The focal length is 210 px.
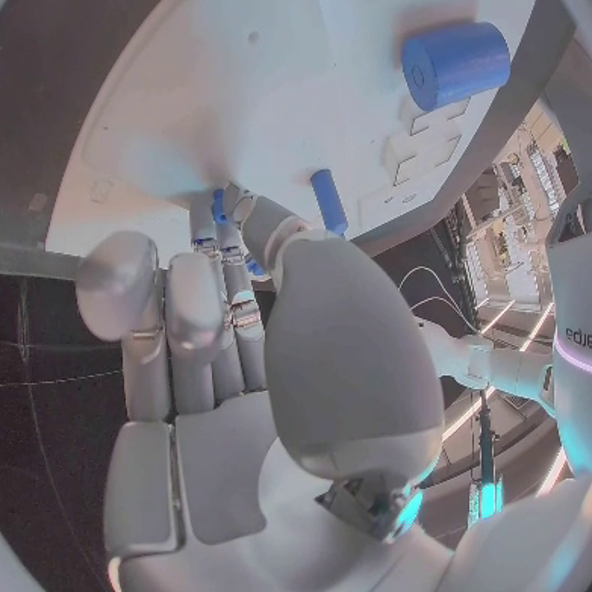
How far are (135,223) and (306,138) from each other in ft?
0.459

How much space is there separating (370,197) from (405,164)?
84mm

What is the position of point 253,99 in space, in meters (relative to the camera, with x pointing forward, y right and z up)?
(0.079, -0.020, 0.077)

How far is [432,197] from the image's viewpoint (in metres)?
0.322

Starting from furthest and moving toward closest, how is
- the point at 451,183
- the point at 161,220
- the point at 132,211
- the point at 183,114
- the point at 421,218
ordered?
the point at 421,218 > the point at 451,183 > the point at 161,220 > the point at 132,211 > the point at 183,114

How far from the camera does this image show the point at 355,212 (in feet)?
0.831

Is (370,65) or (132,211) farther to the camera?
(132,211)

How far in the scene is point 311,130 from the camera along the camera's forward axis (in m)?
0.110

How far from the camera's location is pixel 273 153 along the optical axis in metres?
0.118

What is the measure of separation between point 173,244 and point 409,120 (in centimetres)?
22.1

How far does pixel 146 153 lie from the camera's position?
8.0cm

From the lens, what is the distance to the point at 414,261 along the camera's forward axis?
0.728 meters

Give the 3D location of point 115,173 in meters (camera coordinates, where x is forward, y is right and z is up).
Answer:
(0.079, -0.104, 0.055)

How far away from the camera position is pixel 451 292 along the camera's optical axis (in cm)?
68.9

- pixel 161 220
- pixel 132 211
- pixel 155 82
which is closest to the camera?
pixel 155 82

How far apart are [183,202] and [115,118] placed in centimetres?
7.5

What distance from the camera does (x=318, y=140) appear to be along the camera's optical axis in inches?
4.71

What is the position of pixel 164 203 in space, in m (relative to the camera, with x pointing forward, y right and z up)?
(0.121, -0.095, 0.052)

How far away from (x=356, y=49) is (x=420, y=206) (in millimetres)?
368

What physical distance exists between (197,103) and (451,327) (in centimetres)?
93.6

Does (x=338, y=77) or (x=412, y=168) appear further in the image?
(x=412, y=168)

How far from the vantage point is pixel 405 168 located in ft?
0.491

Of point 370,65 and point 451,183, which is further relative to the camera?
point 451,183
